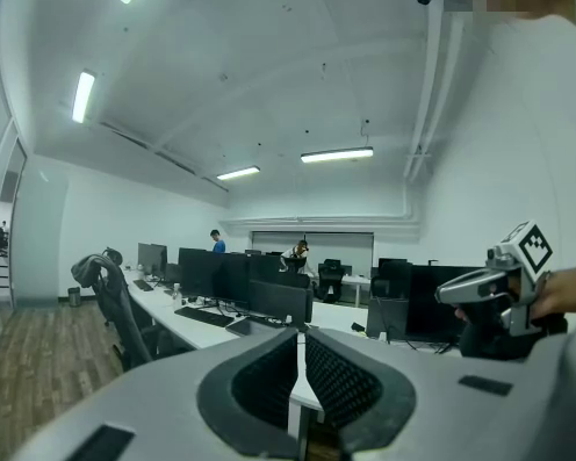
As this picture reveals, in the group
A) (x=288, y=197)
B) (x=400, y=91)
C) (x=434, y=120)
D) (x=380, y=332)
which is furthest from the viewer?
(x=288, y=197)

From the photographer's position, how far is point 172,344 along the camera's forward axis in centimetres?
160.7

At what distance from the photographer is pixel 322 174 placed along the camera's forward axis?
4.443 m

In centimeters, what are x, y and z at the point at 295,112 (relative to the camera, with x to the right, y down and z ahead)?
(10.3, -198.0, 262.3)

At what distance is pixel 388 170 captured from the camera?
3.642 meters

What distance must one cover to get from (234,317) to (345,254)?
3.537 m

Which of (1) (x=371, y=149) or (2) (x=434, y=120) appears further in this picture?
(1) (x=371, y=149)

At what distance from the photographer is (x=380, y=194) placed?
12.093 feet

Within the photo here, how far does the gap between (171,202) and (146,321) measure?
11.962ft

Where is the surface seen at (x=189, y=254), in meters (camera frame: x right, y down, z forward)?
(-0.836, 0.200, 1.381)

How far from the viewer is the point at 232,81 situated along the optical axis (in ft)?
6.973

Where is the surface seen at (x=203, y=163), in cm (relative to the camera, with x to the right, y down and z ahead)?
(-236.2, -189.6, 454.1)

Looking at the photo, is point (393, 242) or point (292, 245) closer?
point (393, 242)

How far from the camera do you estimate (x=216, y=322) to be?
1.042m

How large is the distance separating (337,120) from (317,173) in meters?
1.906

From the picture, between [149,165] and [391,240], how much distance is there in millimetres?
6020

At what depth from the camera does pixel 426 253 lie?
108.75 inches

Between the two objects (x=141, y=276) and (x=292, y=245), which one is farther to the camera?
(x=292, y=245)

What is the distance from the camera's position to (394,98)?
192.2cm

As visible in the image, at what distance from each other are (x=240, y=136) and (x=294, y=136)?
1116mm

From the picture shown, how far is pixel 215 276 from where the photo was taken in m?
1.302

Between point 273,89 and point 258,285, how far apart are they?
2679 millimetres

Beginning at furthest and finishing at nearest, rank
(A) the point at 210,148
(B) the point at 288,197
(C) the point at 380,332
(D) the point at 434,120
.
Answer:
(B) the point at 288,197 > (A) the point at 210,148 > (D) the point at 434,120 > (C) the point at 380,332
